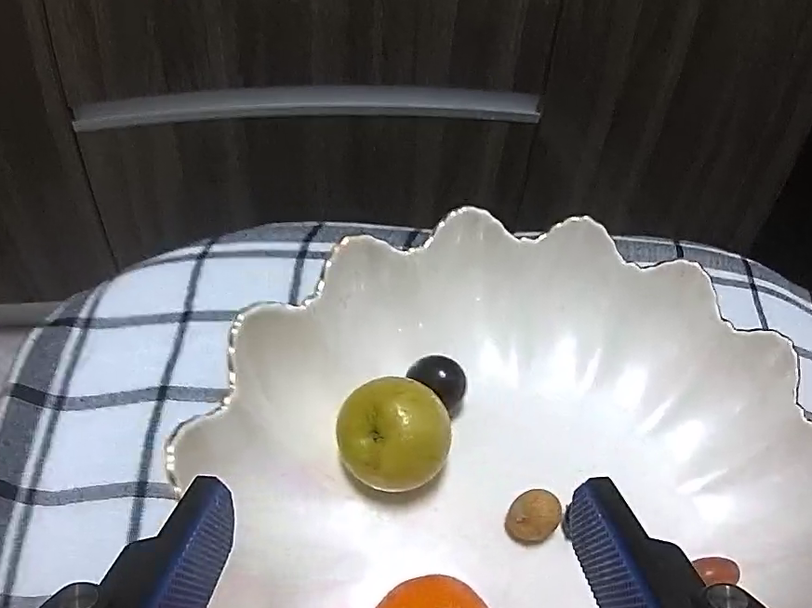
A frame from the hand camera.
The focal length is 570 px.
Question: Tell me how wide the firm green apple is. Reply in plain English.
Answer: The firm green apple: about 1.8 inches.

